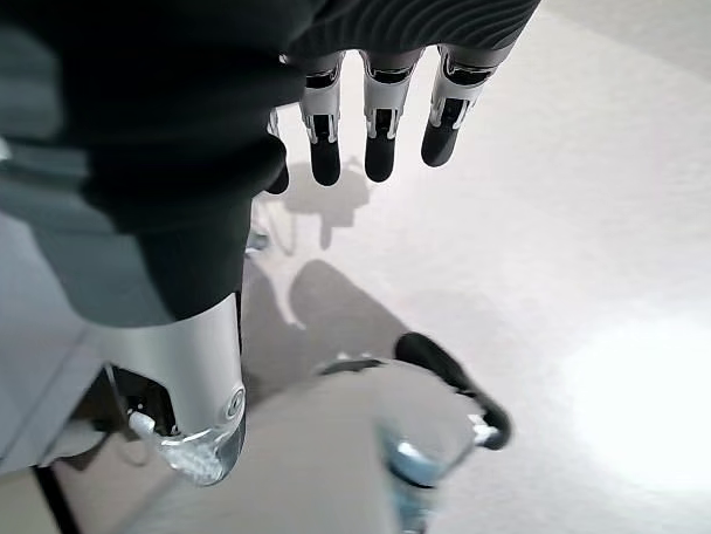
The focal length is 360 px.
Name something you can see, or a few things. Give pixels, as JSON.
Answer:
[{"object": "floor", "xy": [643, 406]}]

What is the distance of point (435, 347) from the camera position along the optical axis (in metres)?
0.57

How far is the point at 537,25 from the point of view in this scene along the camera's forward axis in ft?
2.05

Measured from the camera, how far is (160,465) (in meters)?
0.82

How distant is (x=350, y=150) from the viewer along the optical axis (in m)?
0.73

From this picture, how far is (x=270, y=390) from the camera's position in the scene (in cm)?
70.9

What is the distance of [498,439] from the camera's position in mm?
526

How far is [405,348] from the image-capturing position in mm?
579

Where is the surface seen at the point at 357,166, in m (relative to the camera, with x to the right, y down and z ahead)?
(0.003, -0.201, 0.722)

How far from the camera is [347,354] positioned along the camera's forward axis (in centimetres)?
66.4
